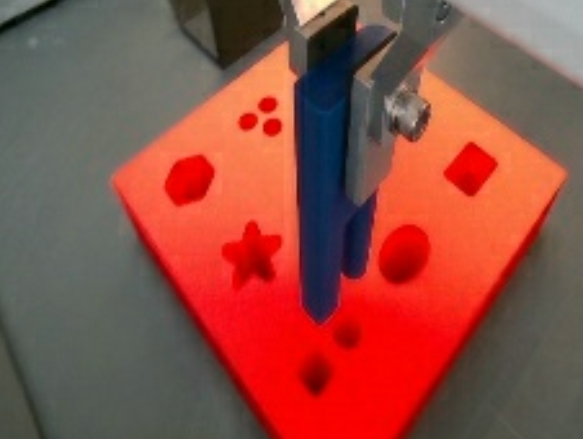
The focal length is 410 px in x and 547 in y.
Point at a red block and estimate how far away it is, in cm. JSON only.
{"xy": [212, 200], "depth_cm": 27.3}
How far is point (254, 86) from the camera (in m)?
0.324
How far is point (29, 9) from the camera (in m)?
0.472
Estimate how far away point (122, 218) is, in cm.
33.3
